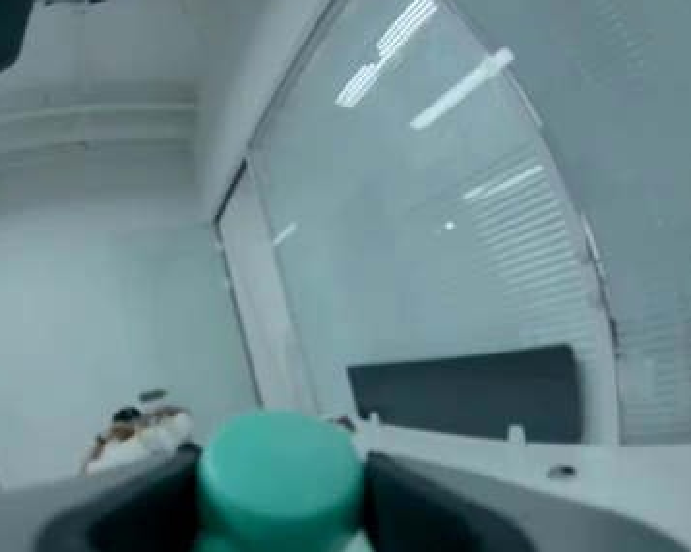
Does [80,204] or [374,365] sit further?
[80,204]

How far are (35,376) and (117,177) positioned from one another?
1979mm

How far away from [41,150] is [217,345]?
2.675 metres

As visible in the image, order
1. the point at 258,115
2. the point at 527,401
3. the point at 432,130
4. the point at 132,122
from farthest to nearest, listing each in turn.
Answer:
1. the point at 132,122
2. the point at 258,115
3. the point at 432,130
4. the point at 527,401

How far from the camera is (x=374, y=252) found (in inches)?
42.28

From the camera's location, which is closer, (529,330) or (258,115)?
(529,330)

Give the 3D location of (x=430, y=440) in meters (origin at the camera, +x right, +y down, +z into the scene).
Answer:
(0.290, 0.509, 0.845)

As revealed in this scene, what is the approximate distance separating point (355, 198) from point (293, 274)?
0.580 meters

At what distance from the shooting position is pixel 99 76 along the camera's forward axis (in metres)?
1.727

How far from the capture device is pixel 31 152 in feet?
5.656

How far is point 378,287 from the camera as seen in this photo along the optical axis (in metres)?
1.077

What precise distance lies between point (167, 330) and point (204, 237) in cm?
90.0

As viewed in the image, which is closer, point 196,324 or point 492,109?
point 492,109

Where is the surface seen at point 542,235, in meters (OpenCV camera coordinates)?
(0.467, -0.102, 0.656)

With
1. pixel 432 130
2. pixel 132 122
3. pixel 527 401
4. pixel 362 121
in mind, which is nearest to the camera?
pixel 527 401

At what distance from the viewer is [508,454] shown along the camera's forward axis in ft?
2.124

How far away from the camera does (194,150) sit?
2.568 meters

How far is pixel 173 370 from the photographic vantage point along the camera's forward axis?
1.956m

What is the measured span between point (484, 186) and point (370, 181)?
411mm

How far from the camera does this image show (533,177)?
2.144 ft

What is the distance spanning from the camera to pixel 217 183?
2165 mm

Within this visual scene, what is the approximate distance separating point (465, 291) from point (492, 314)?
99 mm

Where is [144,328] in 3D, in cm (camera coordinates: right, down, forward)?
(-159.2, 39.3, 192.1)
